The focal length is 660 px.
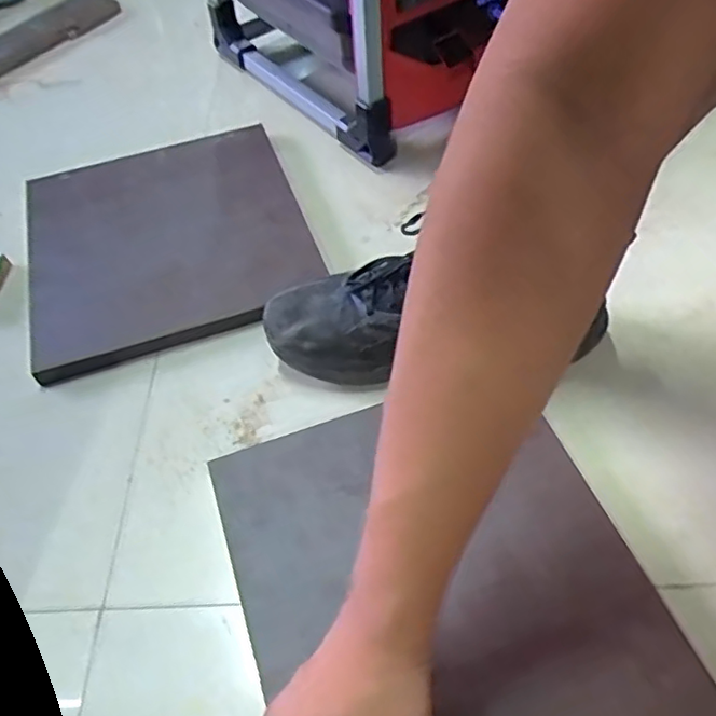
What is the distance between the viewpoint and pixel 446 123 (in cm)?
75.2

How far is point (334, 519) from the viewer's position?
18.84 inches

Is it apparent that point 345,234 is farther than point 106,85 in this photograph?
No

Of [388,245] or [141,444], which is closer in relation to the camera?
[141,444]

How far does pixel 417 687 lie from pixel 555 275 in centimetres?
21.1

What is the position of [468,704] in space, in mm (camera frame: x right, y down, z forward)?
(67, 209, 396)

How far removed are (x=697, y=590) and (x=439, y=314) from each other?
0.313m

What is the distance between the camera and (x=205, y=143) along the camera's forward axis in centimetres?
77.9

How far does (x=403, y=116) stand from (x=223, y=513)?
0.473m

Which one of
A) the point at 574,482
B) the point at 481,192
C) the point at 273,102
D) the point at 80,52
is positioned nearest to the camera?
the point at 481,192

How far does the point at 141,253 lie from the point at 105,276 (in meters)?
0.042

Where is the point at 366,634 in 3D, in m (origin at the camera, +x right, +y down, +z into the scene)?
(0.004, 0.135, 0.320)

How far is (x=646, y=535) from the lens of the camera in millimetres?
474

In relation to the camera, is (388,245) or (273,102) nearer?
(388,245)

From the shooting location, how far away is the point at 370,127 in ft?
2.340

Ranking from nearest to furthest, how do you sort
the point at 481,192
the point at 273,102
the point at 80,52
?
1. the point at 481,192
2. the point at 273,102
3. the point at 80,52

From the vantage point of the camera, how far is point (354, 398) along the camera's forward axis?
558 mm

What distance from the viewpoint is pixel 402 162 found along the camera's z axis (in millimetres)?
753

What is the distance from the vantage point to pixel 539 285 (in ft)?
0.866

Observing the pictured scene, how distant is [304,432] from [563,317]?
28.8 cm

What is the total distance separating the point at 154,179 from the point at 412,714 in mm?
606

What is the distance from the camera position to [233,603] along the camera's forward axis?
462 mm

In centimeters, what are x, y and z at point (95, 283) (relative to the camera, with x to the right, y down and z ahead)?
(-25.4, -7.3, 63.6)
